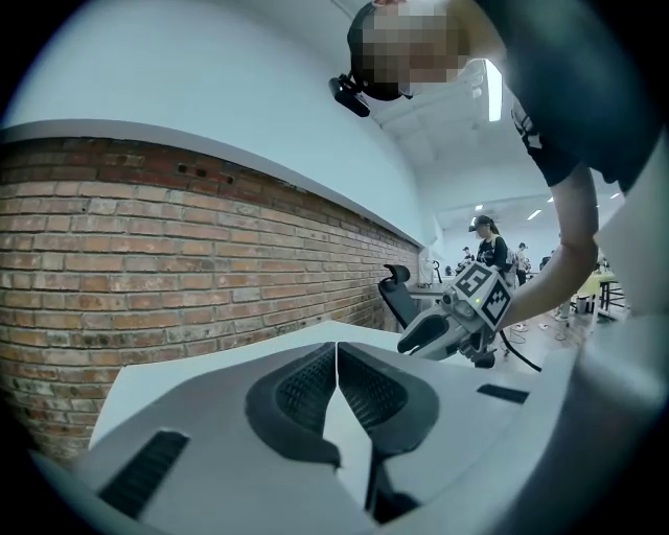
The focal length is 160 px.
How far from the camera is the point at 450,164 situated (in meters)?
2.124

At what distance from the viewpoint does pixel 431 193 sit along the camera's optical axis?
240.9 cm

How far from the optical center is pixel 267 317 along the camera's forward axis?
632 millimetres

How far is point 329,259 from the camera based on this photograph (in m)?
0.902

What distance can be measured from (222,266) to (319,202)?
1.936 feet

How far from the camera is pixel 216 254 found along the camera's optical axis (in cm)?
49.0

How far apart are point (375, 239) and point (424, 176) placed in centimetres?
217.7

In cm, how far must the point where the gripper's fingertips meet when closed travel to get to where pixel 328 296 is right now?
80.1

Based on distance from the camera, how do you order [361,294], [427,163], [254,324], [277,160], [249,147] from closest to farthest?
[249,147] → [277,160] → [254,324] → [361,294] → [427,163]

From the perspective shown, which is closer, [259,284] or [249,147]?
[249,147]

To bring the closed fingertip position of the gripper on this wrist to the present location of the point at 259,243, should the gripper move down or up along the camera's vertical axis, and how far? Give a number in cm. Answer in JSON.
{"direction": "up", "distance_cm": 15.2}

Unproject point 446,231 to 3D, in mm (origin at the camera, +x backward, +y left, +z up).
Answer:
(-2837, -2317, 758)

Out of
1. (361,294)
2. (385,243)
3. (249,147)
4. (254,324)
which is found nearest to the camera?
(249,147)

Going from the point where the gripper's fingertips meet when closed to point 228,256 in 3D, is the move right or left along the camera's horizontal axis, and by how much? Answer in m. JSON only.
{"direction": "left", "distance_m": 0.405}

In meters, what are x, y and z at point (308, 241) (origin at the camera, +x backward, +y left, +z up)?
(-0.795, 0.135, 0.133)

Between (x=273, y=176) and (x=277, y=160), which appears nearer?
(x=277, y=160)

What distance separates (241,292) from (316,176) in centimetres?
58.9

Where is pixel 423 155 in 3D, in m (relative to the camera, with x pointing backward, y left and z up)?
(-2.054, -1.447, 1.847)

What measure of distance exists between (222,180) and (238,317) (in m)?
0.535

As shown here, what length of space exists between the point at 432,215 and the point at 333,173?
240.1 cm

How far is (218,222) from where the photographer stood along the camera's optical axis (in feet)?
1.604

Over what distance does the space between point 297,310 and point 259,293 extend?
21.3 cm

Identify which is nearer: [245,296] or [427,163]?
[245,296]

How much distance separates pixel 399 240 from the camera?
1.686 meters

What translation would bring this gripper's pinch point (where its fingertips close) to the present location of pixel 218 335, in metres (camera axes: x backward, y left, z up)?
(-0.375, 0.443, -0.202)

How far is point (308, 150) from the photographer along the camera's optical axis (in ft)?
2.012

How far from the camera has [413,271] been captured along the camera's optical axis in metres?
2.070
